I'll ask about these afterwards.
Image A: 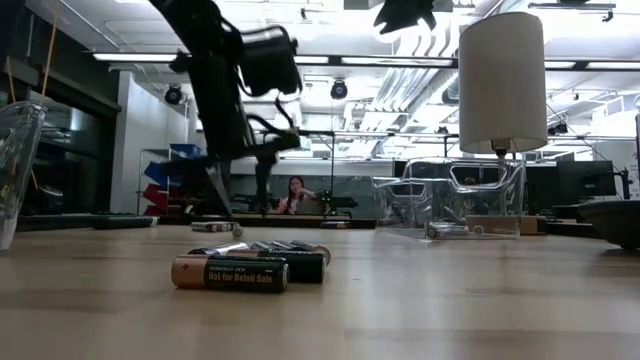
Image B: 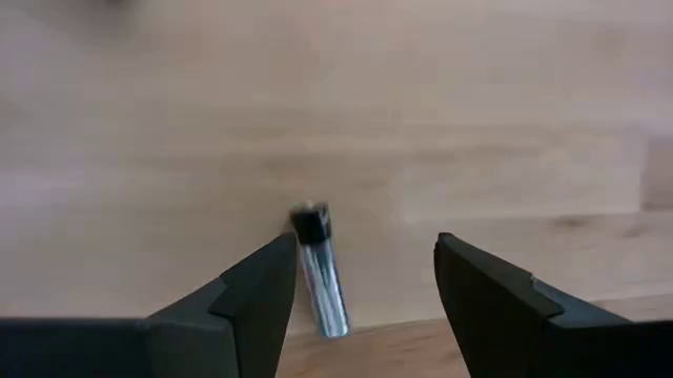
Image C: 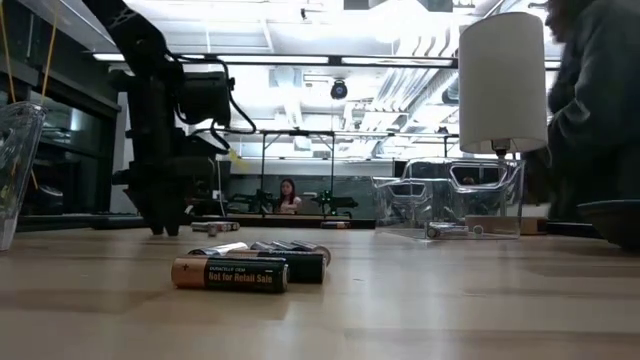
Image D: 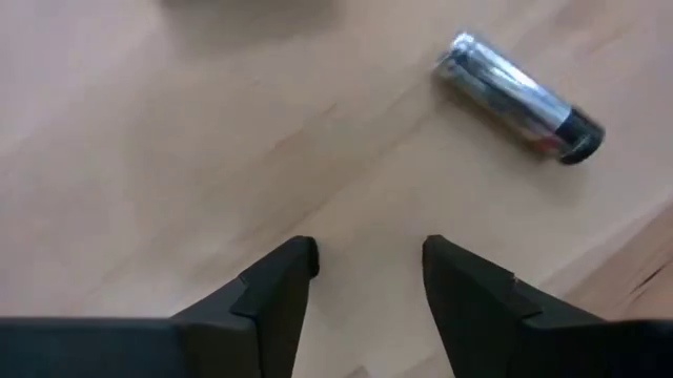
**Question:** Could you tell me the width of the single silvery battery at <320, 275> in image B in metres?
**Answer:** approx. 0.012 m

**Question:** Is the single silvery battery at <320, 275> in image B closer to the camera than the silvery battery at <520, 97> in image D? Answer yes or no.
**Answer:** no

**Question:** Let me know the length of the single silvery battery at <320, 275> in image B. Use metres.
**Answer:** approx. 0.056 m

